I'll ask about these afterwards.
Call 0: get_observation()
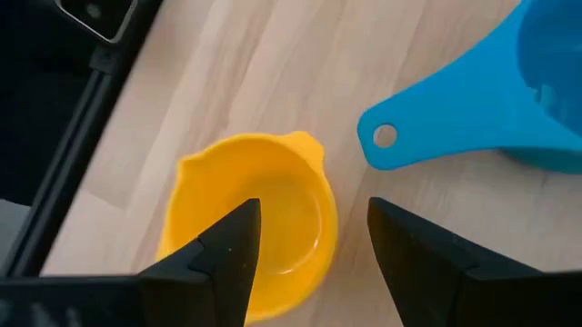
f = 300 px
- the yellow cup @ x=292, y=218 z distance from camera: 17cm
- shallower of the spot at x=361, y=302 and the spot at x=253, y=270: the spot at x=253, y=270
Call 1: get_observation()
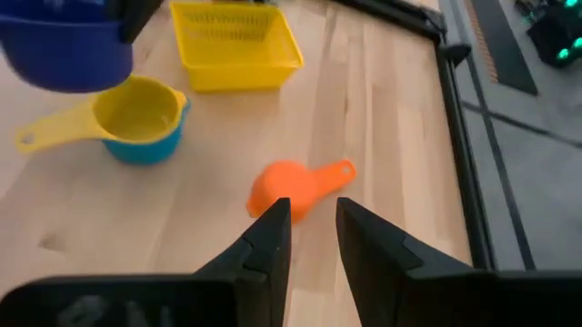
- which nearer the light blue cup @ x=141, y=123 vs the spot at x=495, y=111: the light blue cup @ x=141, y=123
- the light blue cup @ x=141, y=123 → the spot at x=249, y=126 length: 13cm
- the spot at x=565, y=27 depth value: 250cm
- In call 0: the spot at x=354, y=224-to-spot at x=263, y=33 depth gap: 3cm
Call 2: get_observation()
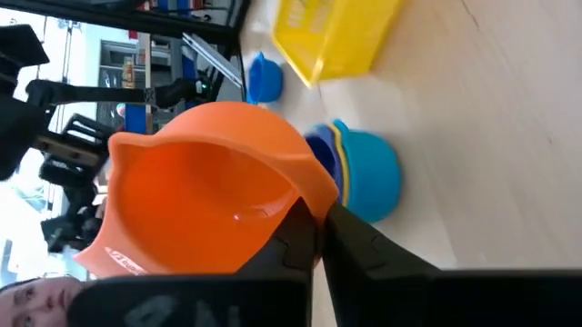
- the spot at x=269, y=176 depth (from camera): 13cm
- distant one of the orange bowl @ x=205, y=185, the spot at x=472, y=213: the spot at x=472, y=213
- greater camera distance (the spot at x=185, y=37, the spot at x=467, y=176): the spot at x=185, y=37
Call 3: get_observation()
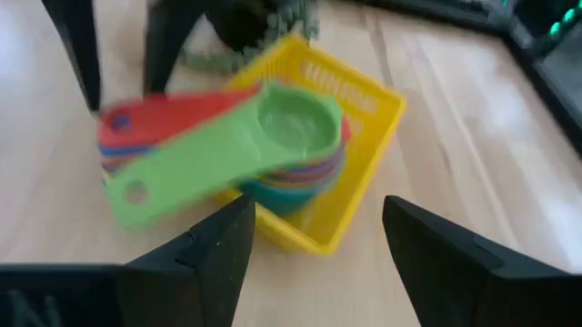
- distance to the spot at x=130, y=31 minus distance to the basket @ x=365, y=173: 10cm
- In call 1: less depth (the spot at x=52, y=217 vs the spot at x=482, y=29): the spot at x=52, y=217
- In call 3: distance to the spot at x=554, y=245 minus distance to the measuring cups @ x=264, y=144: 11cm
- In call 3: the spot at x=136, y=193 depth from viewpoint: 14cm
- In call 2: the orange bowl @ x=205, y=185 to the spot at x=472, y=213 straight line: 16cm
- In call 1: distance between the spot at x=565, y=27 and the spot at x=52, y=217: 362cm
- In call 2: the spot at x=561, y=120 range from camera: 14cm
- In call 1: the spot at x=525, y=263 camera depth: 154cm
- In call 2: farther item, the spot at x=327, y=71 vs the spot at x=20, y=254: the spot at x=20, y=254
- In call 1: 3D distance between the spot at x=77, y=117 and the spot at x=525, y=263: 201cm
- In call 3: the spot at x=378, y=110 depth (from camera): 24cm
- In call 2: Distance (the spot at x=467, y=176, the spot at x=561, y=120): 5cm
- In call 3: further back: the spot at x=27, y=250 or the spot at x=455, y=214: the spot at x=455, y=214
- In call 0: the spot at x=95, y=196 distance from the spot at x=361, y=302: 19cm
